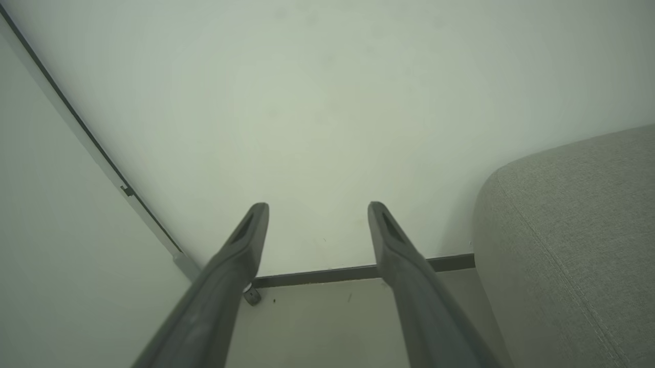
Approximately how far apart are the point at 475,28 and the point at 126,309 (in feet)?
3.333

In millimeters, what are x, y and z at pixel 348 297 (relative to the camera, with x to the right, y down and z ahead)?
(59, 276, 732)

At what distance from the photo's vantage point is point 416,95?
460 millimetres

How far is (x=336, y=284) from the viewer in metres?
0.788

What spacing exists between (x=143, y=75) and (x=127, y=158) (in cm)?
26.6

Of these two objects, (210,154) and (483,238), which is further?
(210,154)

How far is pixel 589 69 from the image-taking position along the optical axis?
1.230 ft

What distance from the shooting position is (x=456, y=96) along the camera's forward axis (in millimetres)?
445

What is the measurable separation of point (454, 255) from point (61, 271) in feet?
3.150

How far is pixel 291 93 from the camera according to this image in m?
0.510

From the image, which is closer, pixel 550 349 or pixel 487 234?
pixel 550 349

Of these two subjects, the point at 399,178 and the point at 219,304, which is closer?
the point at 219,304

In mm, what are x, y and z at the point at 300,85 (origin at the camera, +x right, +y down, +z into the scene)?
(-54, -233, 496)

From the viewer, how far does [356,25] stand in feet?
1.381

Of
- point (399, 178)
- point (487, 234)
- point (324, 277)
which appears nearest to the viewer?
point (487, 234)

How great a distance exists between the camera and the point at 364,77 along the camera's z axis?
463 millimetres

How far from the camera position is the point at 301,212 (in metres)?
0.679

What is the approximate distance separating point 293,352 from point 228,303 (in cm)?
68.9

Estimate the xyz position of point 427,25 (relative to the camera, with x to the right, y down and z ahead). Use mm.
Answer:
(160, -287, 398)

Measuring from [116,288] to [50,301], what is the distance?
143 mm

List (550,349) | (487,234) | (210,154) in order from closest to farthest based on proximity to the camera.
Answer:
(550,349)
(487,234)
(210,154)

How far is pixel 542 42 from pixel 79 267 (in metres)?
1.057

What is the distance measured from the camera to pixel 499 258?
36.6 centimetres
